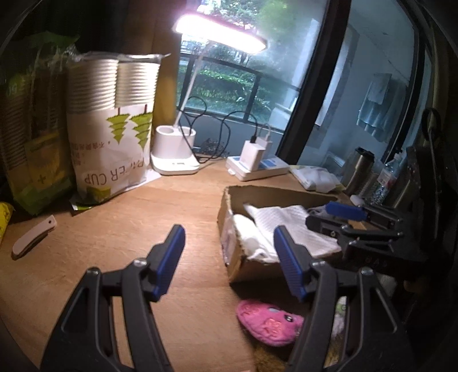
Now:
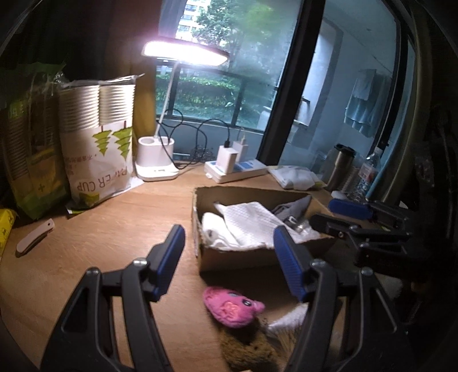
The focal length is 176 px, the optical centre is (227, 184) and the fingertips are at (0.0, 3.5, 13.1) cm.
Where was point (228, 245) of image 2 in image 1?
[269, 255]
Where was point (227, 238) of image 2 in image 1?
[266, 247]
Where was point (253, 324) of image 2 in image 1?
[295, 340]
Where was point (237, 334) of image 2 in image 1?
[277, 352]
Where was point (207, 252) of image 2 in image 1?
[248, 264]
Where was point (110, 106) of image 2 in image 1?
[130, 86]
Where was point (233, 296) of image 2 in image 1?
[274, 312]
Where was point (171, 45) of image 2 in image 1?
[208, 22]
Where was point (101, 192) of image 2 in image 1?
[113, 186]
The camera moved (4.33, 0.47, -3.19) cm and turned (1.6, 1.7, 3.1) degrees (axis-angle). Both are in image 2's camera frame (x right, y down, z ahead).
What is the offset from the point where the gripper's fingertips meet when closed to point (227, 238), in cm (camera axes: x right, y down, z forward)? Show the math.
Same point in image 1: (266, 247)
Lens distortion: too large to triangulate
Estimated depth: about 22.0 cm
Right of the camera: about 0.0 cm
Down from the camera: about 7.0 cm
From the fingertips = (right, down, depth) - fingertips = (0.0, 7.0, 22.0) - (0.0, 3.5, 13.1) = (0.0, 3.5, 8.9) cm
Would closing now pinch that exact spot? no
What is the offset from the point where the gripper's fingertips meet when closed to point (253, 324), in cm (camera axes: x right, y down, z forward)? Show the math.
Same point in image 1: (295, 340)
Lens distortion: too large to triangulate
Estimated depth: about 14.9 cm
Right of the camera: about 3.0 cm
Down from the camera: about 15.6 cm
From the fingertips = (right, down, depth) - fingertips = (3.0, 15.6, 14.9) - (0.0, 3.5, 13.1) = (3.0, 12.1, 1.8) cm
Would closing now pinch that exact spot? no
